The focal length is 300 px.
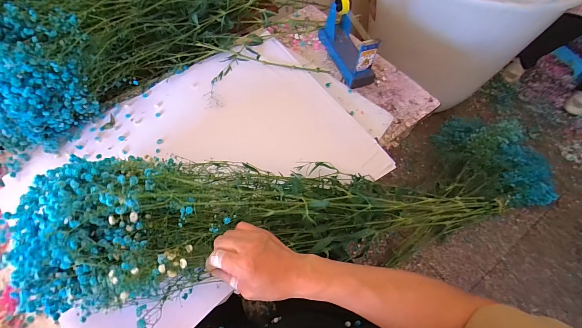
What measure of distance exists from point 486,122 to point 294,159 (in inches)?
49.54

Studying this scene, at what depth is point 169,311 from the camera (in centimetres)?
44.5

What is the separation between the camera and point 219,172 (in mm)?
492

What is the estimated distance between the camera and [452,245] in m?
1.219

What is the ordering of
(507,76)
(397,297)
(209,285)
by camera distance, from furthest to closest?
(507,76) → (209,285) → (397,297)

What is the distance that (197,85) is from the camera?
2.244 feet

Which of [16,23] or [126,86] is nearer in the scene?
[16,23]

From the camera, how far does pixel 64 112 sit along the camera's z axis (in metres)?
0.560

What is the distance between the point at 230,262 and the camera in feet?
1.193

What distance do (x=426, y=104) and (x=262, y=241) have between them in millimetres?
551

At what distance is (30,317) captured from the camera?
0.460 meters

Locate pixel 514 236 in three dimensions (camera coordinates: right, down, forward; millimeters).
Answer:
(921, 302, 1262)

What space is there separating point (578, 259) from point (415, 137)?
79.3cm

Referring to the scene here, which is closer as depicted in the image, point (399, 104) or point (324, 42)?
point (399, 104)

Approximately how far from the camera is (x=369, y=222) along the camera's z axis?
1.743 feet

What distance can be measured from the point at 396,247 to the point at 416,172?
14.71 inches

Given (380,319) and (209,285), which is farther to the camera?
(209,285)

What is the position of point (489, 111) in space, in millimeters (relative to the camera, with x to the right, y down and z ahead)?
(1024, -272, 1585)

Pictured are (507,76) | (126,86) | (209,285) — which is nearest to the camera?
(209,285)

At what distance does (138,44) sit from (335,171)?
1.677 ft

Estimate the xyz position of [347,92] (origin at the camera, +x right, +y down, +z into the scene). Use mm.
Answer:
(135, -172, 729)

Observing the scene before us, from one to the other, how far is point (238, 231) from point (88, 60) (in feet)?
1.520

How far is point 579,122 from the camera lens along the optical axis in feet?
5.604
